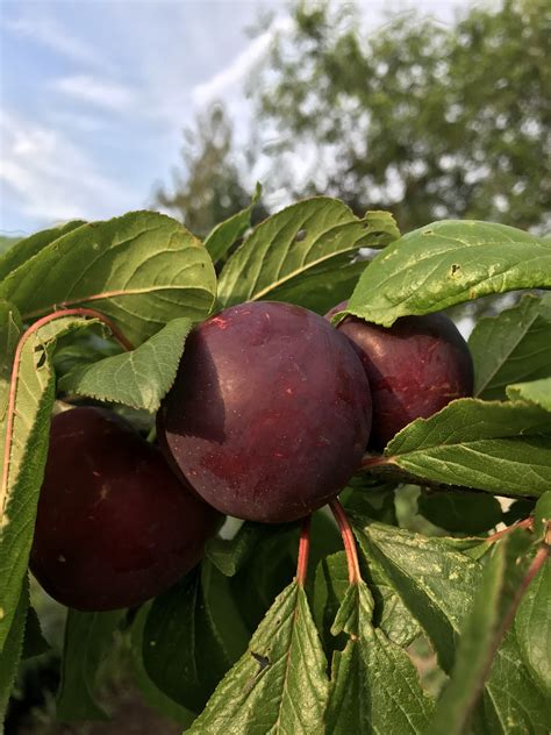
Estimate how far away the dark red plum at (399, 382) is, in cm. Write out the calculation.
Endpoints: (348, 317), (382, 450)
Physical size ≈ 3.4 cm
Size in the image = √((382 − 348)² + (450 − 317)²) = 137 px
Focal length ≈ 640 px
Distance = focal length × physical size ÷ size in the image = 640 × 3.4 ÷ 137 = 15.9 cm
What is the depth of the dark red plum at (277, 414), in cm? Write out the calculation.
Endpoints: (265, 302), (265, 523)
Physical size ≈ 4.8 cm
Size in the image = 523 − 302 = 221 px
Distance = focal length × physical size ÷ size in the image = 640 × 4.8 ÷ 221 = 13.9 cm
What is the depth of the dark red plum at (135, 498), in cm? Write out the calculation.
Endpoints: (102, 409), (102, 611)
Physical size ≈ 5.2 cm
Size in the image = 611 − 409 = 202 px
Distance = focal length × physical size ÷ size in the image = 640 × 5.2 ÷ 202 = 16.5 cm
